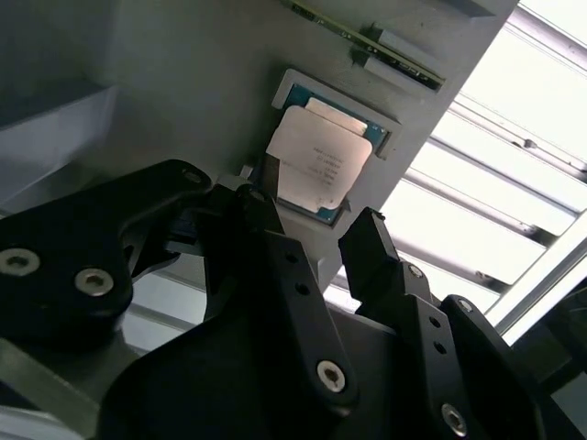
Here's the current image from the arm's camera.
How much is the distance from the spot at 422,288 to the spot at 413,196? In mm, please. 93 mm or so.
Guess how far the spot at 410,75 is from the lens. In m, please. 0.141 m or so.
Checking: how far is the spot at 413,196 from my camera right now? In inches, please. Around 7.7 in.
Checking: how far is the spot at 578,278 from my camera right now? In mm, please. I'd estimate 220 mm.
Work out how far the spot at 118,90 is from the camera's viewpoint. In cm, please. 16.5 cm, roughly.
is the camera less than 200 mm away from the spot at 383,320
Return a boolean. True
